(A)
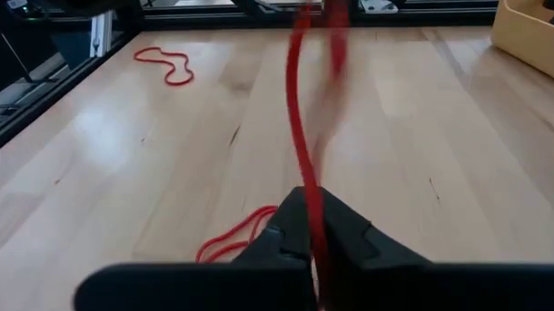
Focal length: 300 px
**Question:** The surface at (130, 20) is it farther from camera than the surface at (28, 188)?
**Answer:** Yes.

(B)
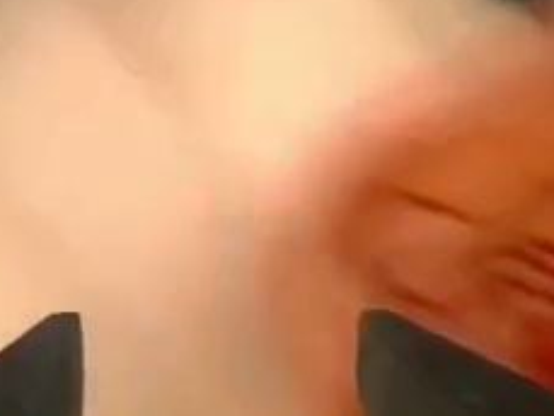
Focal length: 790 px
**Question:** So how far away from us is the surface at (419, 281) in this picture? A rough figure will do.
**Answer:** It's roughly 226 millimeters from the lens.

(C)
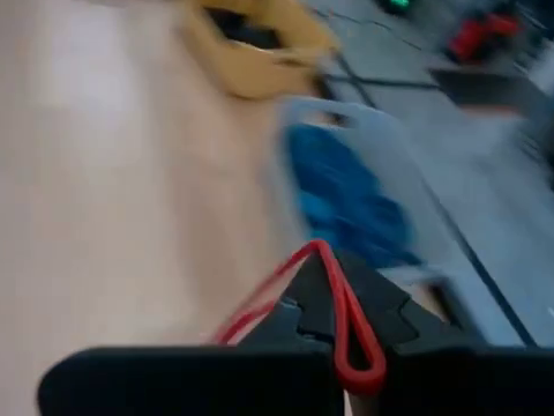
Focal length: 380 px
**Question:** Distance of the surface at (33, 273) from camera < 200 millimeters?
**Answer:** No.

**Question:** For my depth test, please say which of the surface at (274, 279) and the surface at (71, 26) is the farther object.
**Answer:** The surface at (71, 26) is the more distant one.

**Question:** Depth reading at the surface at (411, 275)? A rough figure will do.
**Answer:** About 295 millimeters.

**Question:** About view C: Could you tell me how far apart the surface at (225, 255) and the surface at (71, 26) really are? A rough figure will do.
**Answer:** The distance is about 334 millimeters.

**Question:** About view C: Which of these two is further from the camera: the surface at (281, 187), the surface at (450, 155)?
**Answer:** The surface at (450, 155).

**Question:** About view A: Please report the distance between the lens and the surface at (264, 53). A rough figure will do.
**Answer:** I'd estimate 420 millimeters.

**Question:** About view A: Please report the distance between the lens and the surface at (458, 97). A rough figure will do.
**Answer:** It's about 310 millimeters away.

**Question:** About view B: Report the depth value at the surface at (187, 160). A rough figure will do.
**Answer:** About 220 millimeters.

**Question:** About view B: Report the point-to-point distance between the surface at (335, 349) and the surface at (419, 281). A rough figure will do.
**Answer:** About 30 millimeters, straight-line.

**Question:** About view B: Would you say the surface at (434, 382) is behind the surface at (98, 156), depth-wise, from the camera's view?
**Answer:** No.

